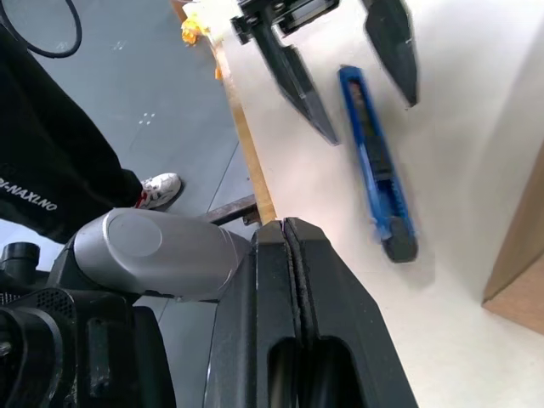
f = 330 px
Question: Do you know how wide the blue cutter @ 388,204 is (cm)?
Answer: 1.4 centimeters

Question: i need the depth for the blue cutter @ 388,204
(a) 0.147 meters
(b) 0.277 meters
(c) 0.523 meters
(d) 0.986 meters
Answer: a

